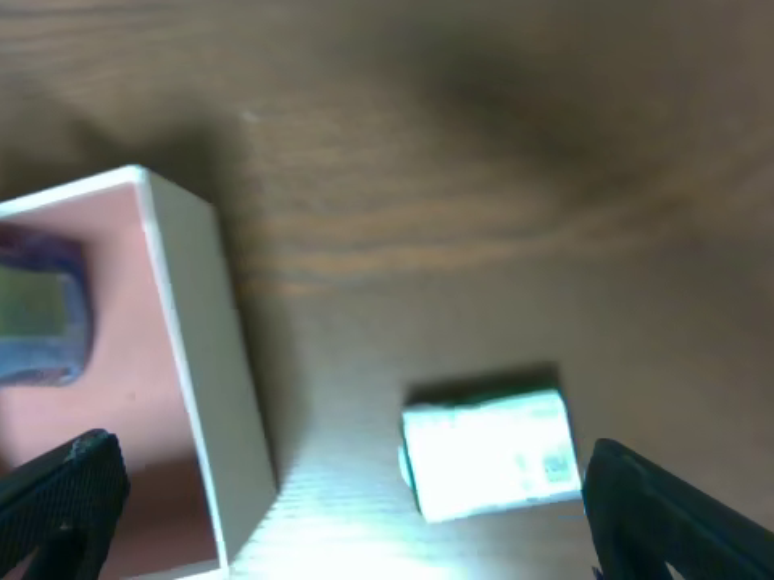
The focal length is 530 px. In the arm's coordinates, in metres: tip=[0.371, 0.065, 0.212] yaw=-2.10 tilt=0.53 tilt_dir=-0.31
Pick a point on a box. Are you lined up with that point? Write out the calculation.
Box: at (163, 389)
Going straight down, the gripper lands at: (393, 378)
Error right in the picture: about -0.145 m
Error up in the picture: about -0.010 m
Picture right, in the arm's axes = (cos(yaw), sin(yaw)) = (cos(-2.10), sin(-2.10)) = (-0.505, -0.863)
Picture up, in the arm's axes = (-sin(yaw), cos(yaw)) = (0.863, -0.505)
Move = error right * picture right + error up * picture up = -0.145 * (-0.505, -0.863) + (-0.010) * (0.863, -0.505) = (0.065, 0.130) m
New position = tip + move = (0.371, 0.065) + (0.065, 0.130) = (0.436, 0.195) m
Distance to move = sqrt(0.065^2 + 0.130^2) = 0.145 m
Lined up (within 0.02 m)? 0.145 >= 0.02, so no
